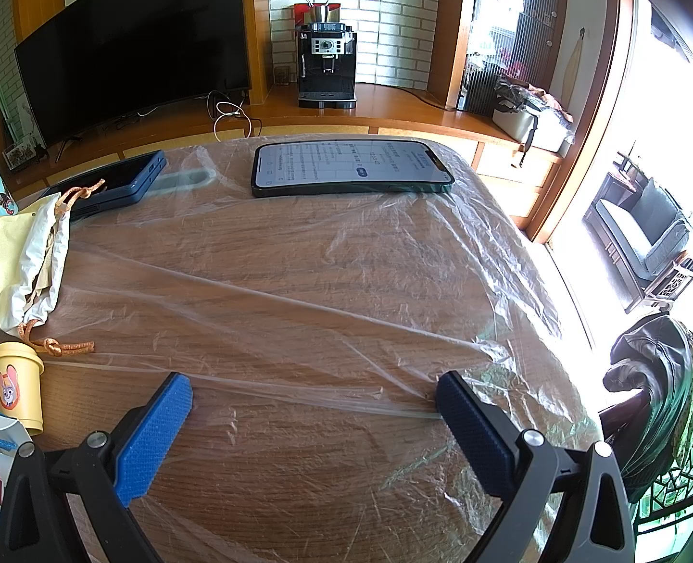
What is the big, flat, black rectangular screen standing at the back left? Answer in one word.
Television
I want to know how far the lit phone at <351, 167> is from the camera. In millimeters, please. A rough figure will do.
roughly 197 mm
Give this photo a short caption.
Open gripper over a plastic-covered table
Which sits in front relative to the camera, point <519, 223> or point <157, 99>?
point <157, 99>
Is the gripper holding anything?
No, there is nothing between its jaws.
